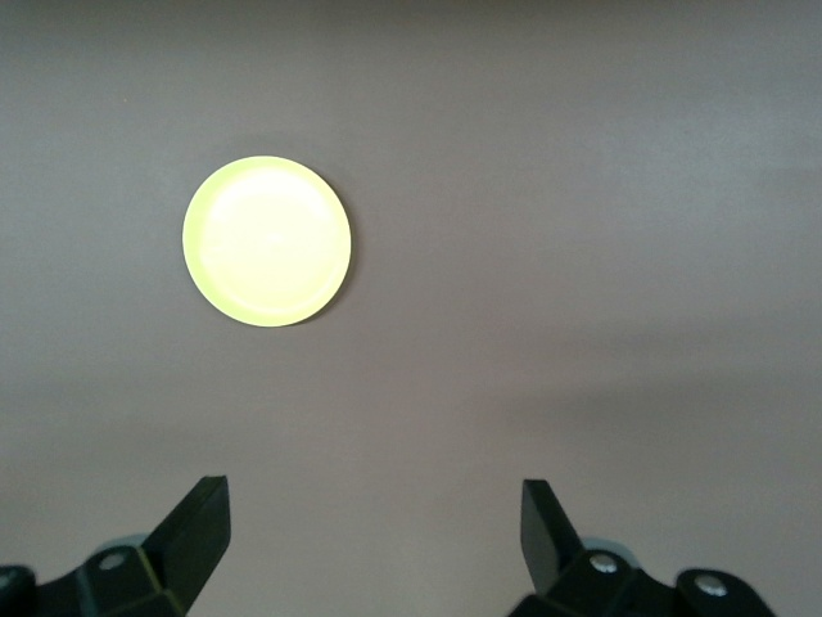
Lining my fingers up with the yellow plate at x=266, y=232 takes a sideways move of 15 centimeters to the left.
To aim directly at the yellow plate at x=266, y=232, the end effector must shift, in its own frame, up.
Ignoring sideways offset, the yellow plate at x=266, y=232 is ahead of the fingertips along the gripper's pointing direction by 41 centimeters.
